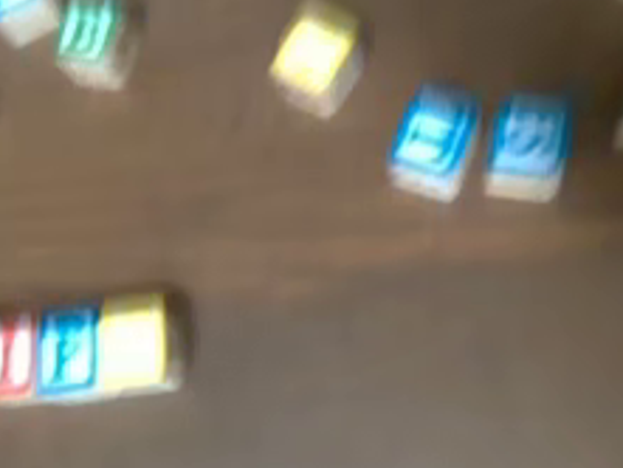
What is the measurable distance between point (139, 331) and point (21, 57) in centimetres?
18.9

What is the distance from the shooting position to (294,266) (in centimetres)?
43.3

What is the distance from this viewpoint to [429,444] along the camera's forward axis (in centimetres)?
39.8

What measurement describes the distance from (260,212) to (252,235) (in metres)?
0.01

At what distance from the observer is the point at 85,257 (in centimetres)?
45.5

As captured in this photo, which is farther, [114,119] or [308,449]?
[114,119]

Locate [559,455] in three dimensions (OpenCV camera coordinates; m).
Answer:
(0.103, 0.092, 0.387)

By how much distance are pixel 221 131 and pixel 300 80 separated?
0.06m

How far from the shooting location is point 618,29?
437 mm

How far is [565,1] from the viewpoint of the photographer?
44.7 cm

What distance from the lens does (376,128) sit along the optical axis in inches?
17.55

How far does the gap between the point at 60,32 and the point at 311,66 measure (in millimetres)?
136

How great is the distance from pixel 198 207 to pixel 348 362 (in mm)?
107

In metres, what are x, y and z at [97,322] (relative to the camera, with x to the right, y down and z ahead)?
(-0.097, 0.040, 0.411)

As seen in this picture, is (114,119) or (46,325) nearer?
(46,325)

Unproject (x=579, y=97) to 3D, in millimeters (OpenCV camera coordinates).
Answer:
(125, -64, 431)

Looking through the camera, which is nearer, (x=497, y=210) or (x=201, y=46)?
(x=497, y=210)

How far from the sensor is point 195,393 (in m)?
0.42

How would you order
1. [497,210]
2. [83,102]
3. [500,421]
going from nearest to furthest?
1. [500,421]
2. [497,210]
3. [83,102]

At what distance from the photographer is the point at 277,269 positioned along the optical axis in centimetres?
43.4

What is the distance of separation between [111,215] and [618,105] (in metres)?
0.25

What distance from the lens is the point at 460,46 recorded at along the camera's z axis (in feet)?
1.48

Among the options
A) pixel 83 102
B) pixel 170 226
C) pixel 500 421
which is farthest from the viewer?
pixel 83 102
